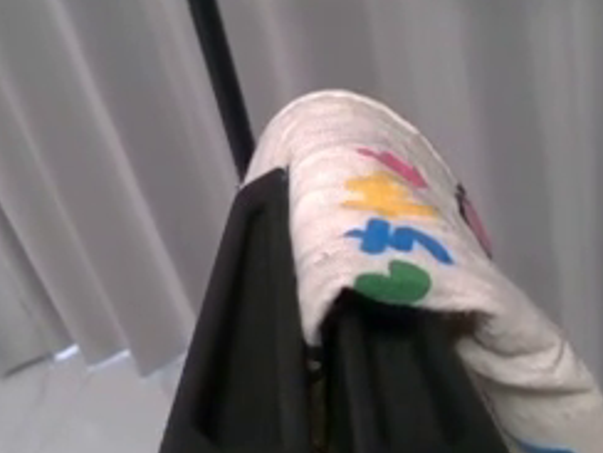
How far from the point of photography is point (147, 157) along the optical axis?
1519 millimetres

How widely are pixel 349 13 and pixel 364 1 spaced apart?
31 millimetres

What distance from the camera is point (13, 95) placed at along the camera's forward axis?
1490 mm

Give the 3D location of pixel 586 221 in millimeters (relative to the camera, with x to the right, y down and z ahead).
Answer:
(451, -7, 1325)

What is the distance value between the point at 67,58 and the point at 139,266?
1.611 feet

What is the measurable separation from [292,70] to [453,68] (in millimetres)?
256

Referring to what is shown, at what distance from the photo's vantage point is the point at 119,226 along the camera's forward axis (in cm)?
165.8

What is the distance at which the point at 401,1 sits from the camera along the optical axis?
3.953 ft

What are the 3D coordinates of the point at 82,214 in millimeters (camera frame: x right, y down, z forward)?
(-457, -23, 1633)

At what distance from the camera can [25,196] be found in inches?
65.57

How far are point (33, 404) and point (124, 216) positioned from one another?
556 mm

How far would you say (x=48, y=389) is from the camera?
6.148ft

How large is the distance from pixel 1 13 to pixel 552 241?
1.043 metres

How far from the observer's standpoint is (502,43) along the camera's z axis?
3.933ft

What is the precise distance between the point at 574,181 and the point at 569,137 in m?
0.080

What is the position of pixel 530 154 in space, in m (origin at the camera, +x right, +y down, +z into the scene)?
(0.356, -0.112, 1.301)

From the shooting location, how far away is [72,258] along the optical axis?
68.82 inches

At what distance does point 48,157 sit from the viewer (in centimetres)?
155.8
